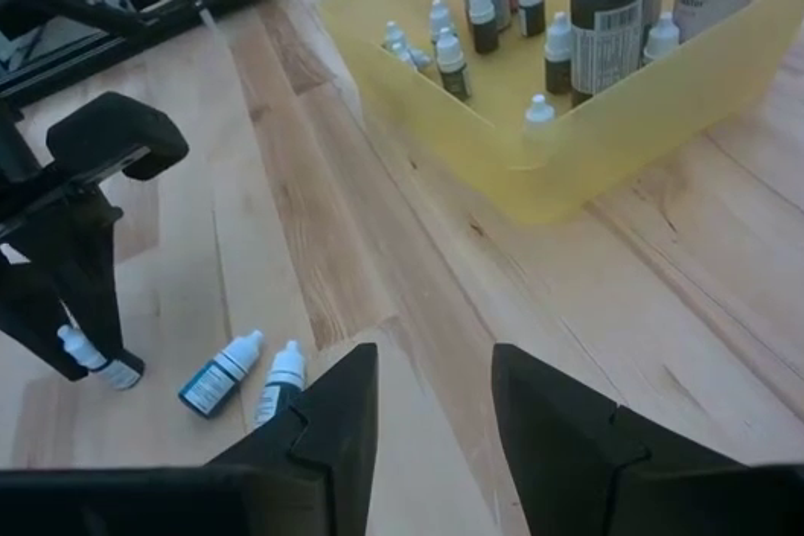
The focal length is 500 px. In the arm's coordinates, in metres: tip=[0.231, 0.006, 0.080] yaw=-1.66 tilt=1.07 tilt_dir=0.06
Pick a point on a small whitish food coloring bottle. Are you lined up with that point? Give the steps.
Small whitish food coloring bottle: pixel (287, 375)
Spot straight below the gripper: (487, 494)
Error right in the image ≈ -0.083 m
Error up in the image ≈ 0.054 m
Image right, in the arm's axes = (cos(yaw), sin(yaw)) = (cos(-1.66), sin(-1.66)) = (-0.089, -0.996)
Image up, in the arm's axes = (-sin(yaw), cos(yaw)) = (0.996, -0.089)
Move = error right · image right + error up · image up = -0.083 · (-0.089, -0.996) + 0.054 · (0.996, -0.089) = (0.061, 0.078) m
New position = tip + move = (0.231, 0.006) + (0.061, 0.078) = (0.292, 0.084) m
Length of the move = √(0.061² + 0.078²) = 0.099 m
Lined up (within 0.02 m)? 0.099 ≥ 0.02, so no
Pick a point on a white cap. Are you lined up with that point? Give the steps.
White cap: pixel (555, 46)
Spot straight below the gripper: (487, 494)
Error right in the image ≈ 0.073 m
Error up in the image ≈ 0.241 m
Image right, in the arm's axes = (cos(yaw), sin(yaw)) = (cos(-1.66), sin(-1.66)) = (-0.089, -0.996)
Image up, in the arm's axes = (-sin(yaw), cos(yaw)) = (0.996, -0.089)
Move = error right · image right + error up · image up = 0.073 · (-0.089, -0.996) + 0.241 · (0.996, -0.089) = (0.234, -0.094) m
New position = tip + move = (0.231, 0.006) + (0.234, -0.094) = (0.465, -0.088) m
Length of the move = √(0.234² + (-0.094)²) = 0.252 m
Lined up (within 0.02 m)? 0.252 ≥ 0.02, so no
